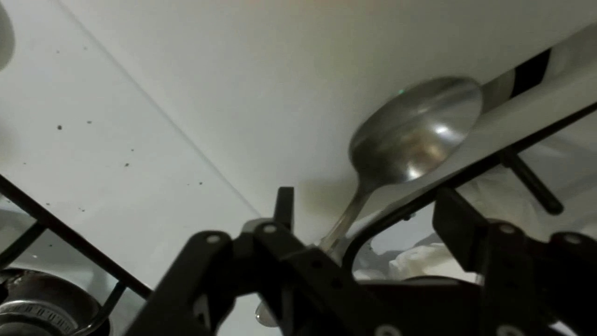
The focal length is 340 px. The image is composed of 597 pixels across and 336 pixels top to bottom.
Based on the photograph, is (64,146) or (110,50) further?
(64,146)

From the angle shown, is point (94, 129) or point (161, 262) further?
point (161, 262)

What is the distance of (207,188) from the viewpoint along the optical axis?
0.177 m

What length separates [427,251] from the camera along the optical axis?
197 mm

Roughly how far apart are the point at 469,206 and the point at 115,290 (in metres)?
0.238

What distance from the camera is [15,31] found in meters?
0.140

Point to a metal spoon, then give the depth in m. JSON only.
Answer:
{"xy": [417, 130], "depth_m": 0.131}

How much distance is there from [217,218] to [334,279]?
0.113 m

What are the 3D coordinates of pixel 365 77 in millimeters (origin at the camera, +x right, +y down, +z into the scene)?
(27, -39, 143)

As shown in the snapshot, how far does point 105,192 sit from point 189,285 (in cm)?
11.6

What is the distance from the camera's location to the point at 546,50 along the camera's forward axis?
0.472 ft

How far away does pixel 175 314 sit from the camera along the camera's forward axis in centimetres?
8.2

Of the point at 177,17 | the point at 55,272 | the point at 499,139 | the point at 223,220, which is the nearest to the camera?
the point at 177,17

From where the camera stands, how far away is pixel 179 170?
0.172 meters

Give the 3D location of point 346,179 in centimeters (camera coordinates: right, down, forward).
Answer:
(2.2, 0.5, 16.8)

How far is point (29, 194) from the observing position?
18.1 cm

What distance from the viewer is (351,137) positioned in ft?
0.514

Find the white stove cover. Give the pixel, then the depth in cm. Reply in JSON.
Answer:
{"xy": [261, 93], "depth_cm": 14.7}

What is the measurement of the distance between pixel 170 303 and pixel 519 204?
0.552 feet
